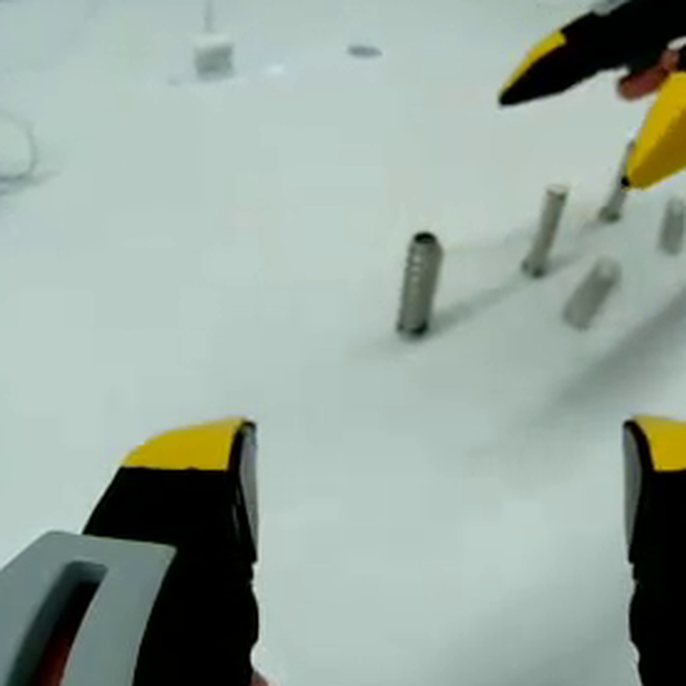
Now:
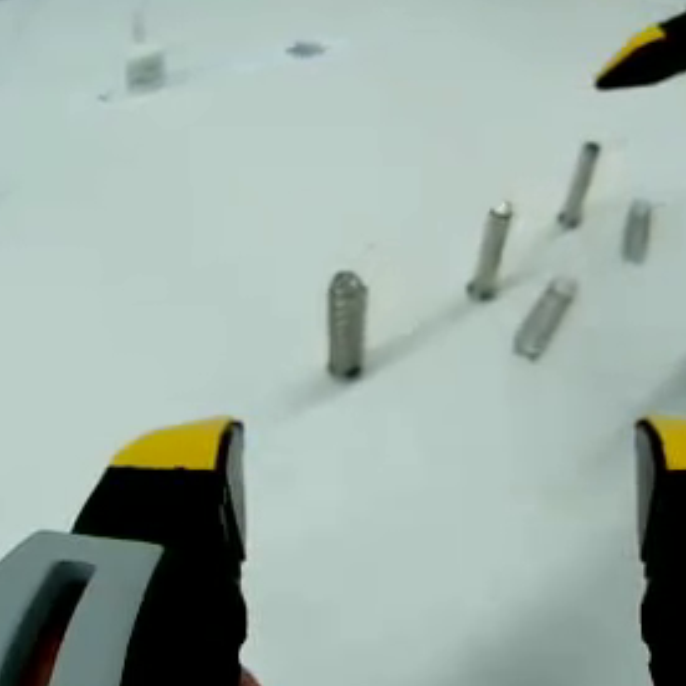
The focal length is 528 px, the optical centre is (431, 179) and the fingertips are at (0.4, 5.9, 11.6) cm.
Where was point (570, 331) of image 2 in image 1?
[612, 312]
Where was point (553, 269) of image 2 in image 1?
[598, 254]
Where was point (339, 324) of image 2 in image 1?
[413, 282]
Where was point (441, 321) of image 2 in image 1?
[498, 292]
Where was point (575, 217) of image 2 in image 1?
[616, 212]
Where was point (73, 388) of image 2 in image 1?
[138, 349]
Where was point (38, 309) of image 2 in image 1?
[107, 269]
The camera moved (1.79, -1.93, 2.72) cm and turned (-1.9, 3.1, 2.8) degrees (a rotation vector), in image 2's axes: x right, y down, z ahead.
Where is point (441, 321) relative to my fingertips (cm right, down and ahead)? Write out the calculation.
Match in image 1: (498, 292)
Lens distortion: small
Without the rotation = (498, 292) rotated by (1.9, -3.1, -2.8) degrees = (474, 271)
Disparity in y = 271 − 321 = -50 px
Pixels from centre = 271 − 179 = 92 px
Depth = (focal length × move down − pixels from centre × move ahead) ÷ disparity = (528 × (-1.93) − 92 × 2.72) ÷ (-50) = (-1019.04 − 250.24) ÷ (-50) = -1269.28 ÷ (-50) = 25.4 cm
Right of the camera ≈ 0.5 cm
Down from the camera ≈ 7.0 cm
Offset = (right, down, depth) − fingertips = (0.5, 7.0, 25.4) − (0.4, 5.9, 11.6) = (0.1, 1.1, 13.8) cm
If I closed now, would that point be between the fingertips? no
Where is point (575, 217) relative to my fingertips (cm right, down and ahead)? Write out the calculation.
Match in image 1: (616, 212)
Lens distortion: small
Without the rotation = (616, 212) rotated by (1.9, -3.1, -2.8) degrees = (585, 186)
Disparity in y = 186 − 217 = -31 px
Pixels from centre = 186 − 179 = 7 px
Depth = (focal length × move down − pixels from centre × move ahead) ÷ disparity = (528 × (-1.93) − 7 × 2.72) ÷ (-31) = (-1019.04 − 19.04) ÷ (-31) = -1038.08 ÷ (-31) = 33.5 cm
Right of the camera ≈ 9.4 cm
Down from the camera ≈ 2.5 cm
Offset = (right, down, depth) − fingertips = (9.4, 2.5, 33.5) − (0.4, 5.9, 11.6) = (9.0, -3.4, 21.9) cm
If I closed now, would that point be between the fingertips? no
